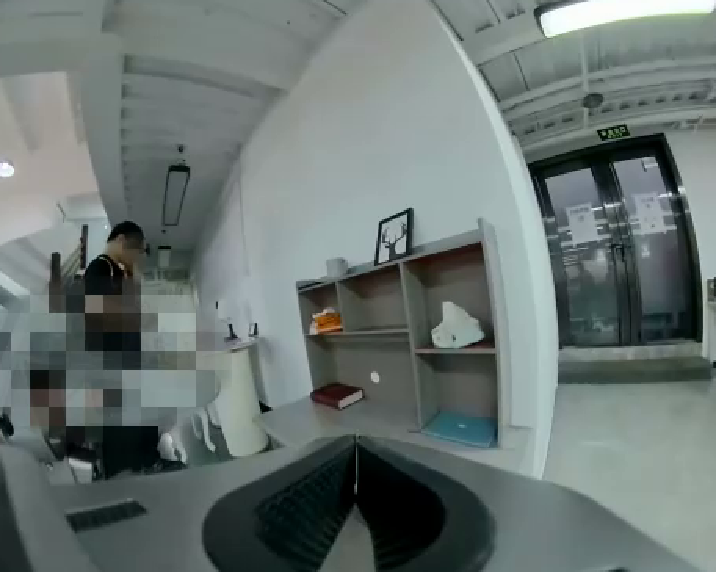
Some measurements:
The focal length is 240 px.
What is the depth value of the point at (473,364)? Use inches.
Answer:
26.3 inches
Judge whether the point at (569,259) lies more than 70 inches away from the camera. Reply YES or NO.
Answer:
YES
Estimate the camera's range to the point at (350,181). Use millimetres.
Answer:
1041 millimetres
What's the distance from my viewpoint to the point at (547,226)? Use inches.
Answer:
97.5 inches
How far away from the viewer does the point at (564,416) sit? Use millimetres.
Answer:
1336 millimetres
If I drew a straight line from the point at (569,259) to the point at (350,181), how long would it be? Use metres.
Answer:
2.843 metres
